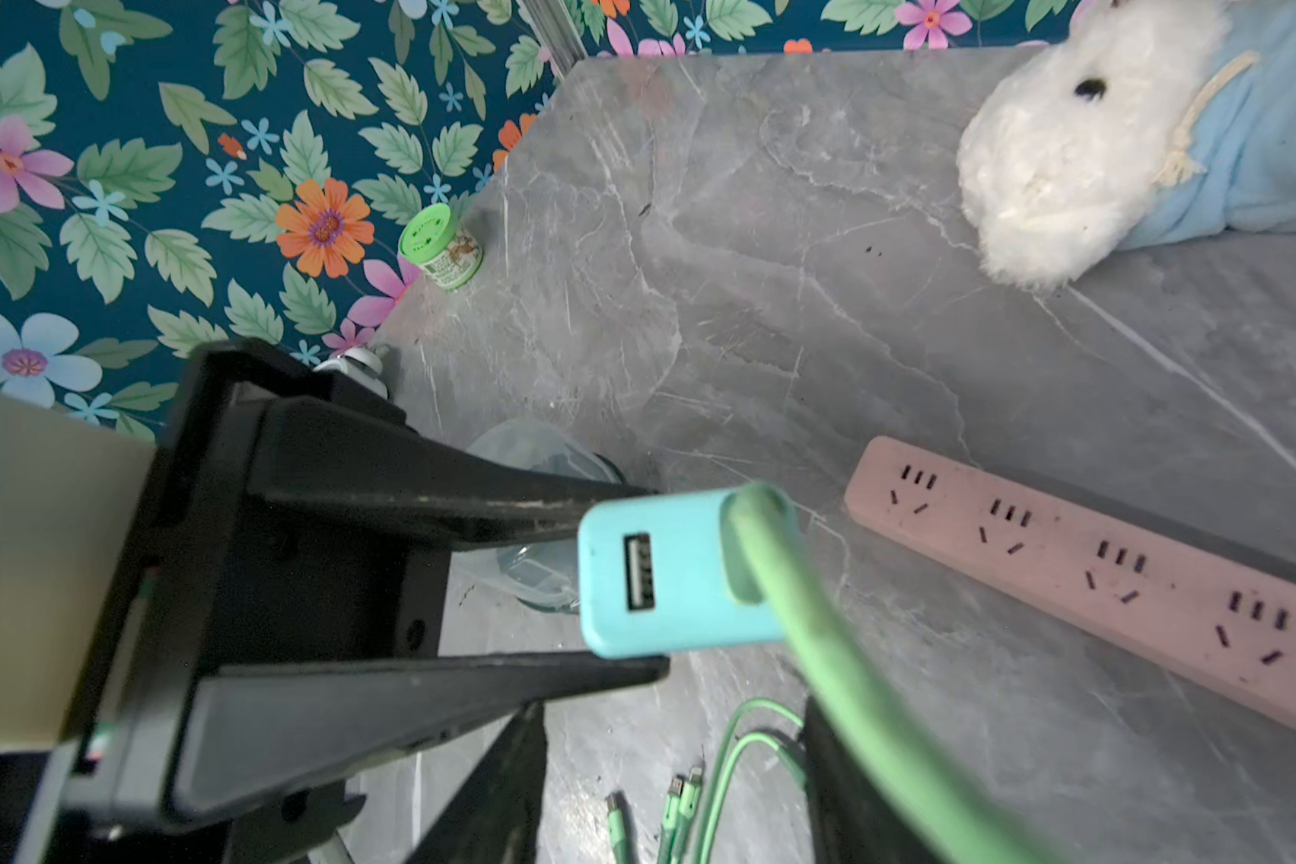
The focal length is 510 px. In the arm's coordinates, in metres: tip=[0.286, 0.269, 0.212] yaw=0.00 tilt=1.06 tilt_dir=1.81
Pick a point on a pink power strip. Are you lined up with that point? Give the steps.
Pink power strip: at (1252, 634)
Where the gripper would land if lowered straight down: (818, 758)
Error right in the picture ≈ 0.168 m
Error up in the picture ≈ 0.037 m
Picture right, in the arm's axes = (cos(yaw), sin(yaw)) = (cos(0.00), sin(0.00)) = (1.000, 0.000)
Picture up, in the arm's axes = (-sin(yaw), cos(yaw)) = (0.000, 1.000)
Move = error right · picture right + error up · picture up = 0.168 · (1.000, 0.000) + 0.037 · (0.000, 1.000) = (0.168, 0.037) m
Goal = tip + move = (0.286, 0.269) + (0.168, 0.037) = (0.454, 0.306) m
Length of the move = √(0.168² + 0.037²) = 0.172 m
Lined up (within 0.02 m)? 0.172 ≥ 0.02, so no
